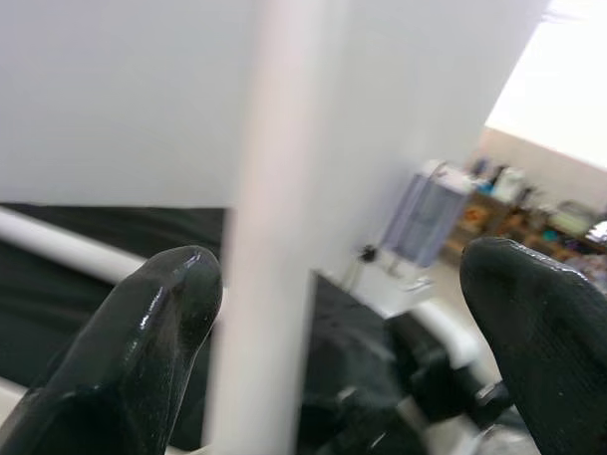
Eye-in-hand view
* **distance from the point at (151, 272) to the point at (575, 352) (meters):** 0.072
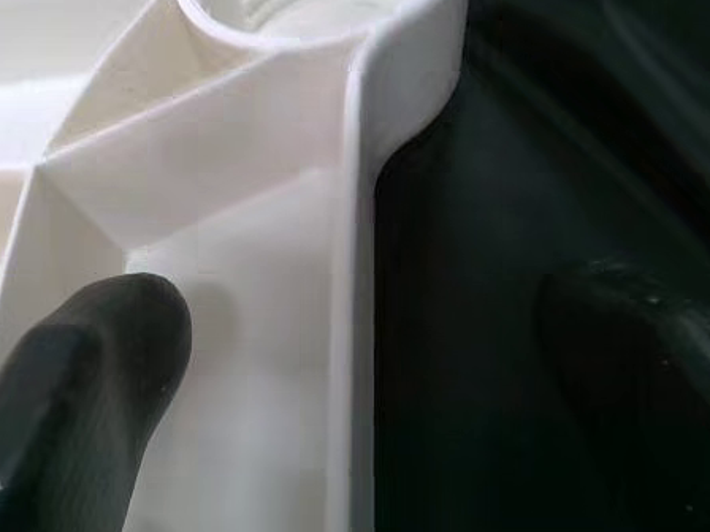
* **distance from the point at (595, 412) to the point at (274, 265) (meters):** 0.058
